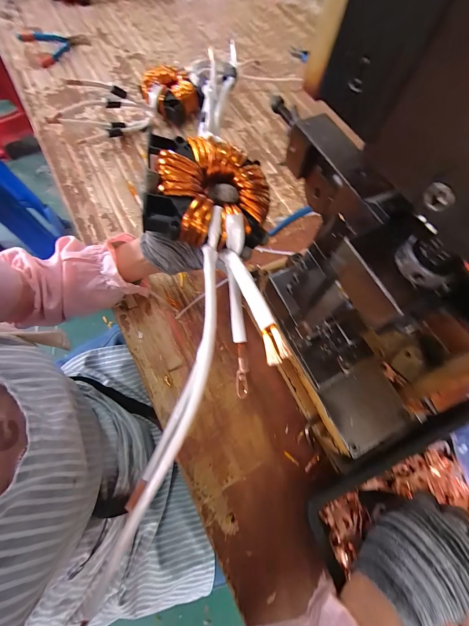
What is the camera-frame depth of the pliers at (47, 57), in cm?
65.5
